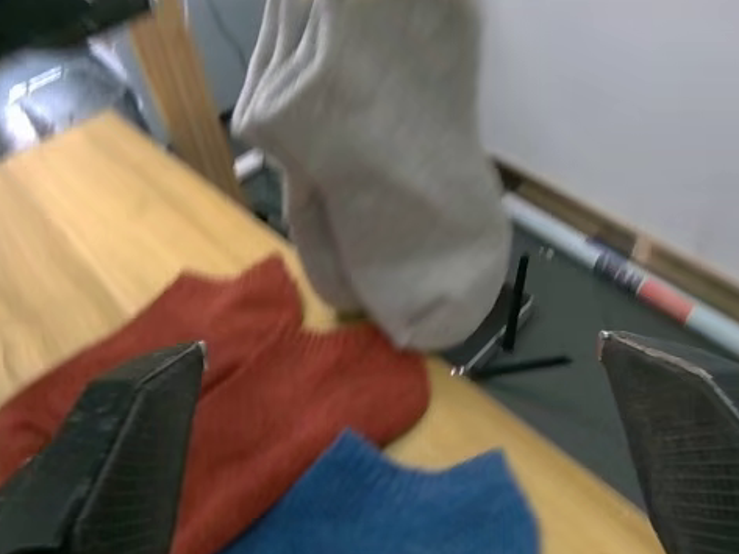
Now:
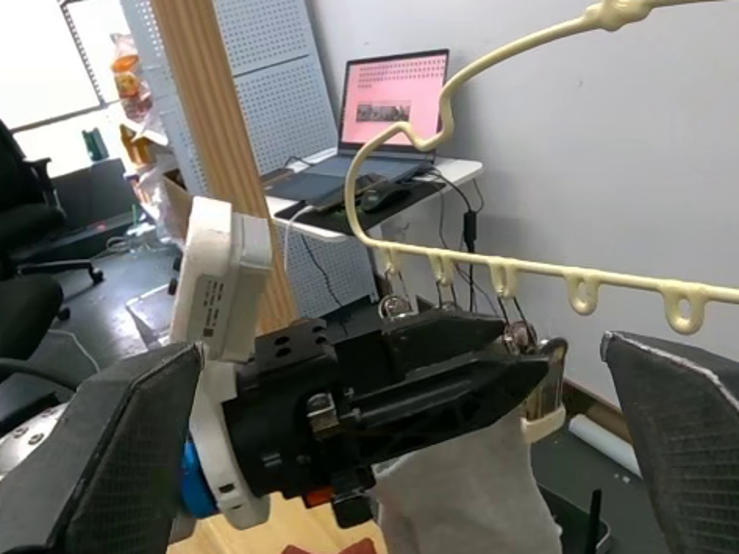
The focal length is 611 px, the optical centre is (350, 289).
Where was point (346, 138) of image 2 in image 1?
out of view
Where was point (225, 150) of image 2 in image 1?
out of view
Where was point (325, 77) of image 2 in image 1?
out of view
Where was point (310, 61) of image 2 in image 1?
out of view
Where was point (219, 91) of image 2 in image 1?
out of view
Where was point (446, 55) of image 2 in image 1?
out of view
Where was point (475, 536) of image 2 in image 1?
[403, 210]
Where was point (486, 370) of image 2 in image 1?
moved
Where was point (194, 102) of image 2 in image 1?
out of view
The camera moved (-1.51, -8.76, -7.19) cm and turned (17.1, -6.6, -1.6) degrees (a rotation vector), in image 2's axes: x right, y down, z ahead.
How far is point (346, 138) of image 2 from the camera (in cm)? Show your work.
Same point in image 1: out of view, so can't triangulate
Estimated depth ≈ 150.5 cm
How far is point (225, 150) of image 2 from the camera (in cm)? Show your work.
Same point in image 1: out of view, so can't triangulate
Estimated depth ≈ 51.4 cm
